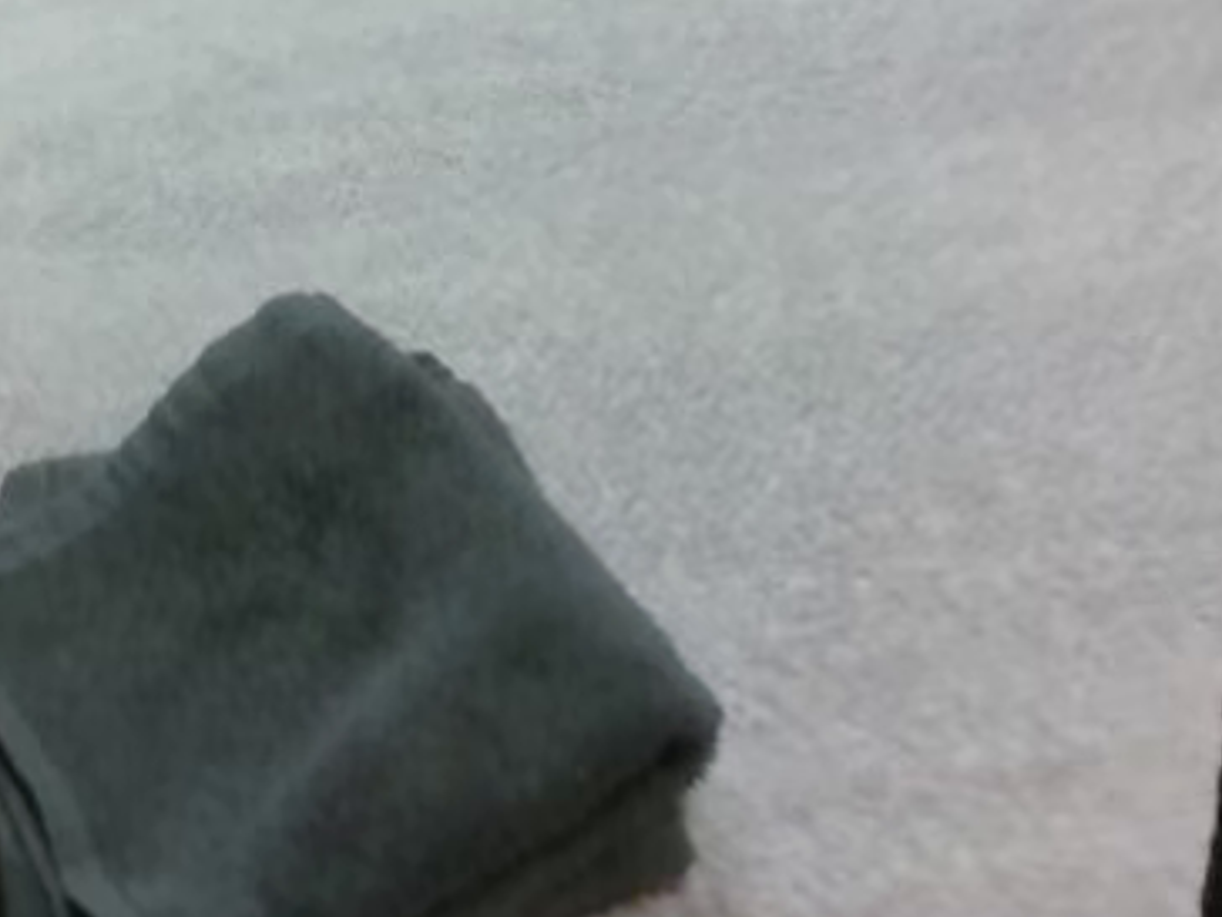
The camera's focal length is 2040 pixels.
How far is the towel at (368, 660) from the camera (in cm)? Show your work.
Real size ≈ 12.3 cm
Edges: (53, 869), (568, 528)
Size in the image = √((568 − 53)² + (869 − 528)²) = 618 px
Distance from the camera = focal length × real size ÷ size in the image = 2040 × 12.3 ÷ 618 = 40.6 cm
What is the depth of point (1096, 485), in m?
0.483
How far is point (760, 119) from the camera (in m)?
0.594
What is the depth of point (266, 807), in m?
0.395
